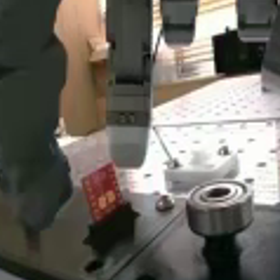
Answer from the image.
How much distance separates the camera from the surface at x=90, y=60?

It's 3505 millimeters away.

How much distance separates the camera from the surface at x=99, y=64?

It's 3558 millimeters away.

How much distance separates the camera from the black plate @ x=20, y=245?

It's 158 millimeters away.

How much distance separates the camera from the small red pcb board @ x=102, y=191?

It's 151 millimeters away.

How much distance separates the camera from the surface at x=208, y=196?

It's 117 millimeters away.

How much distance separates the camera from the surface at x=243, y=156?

It's 228 millimeters away.

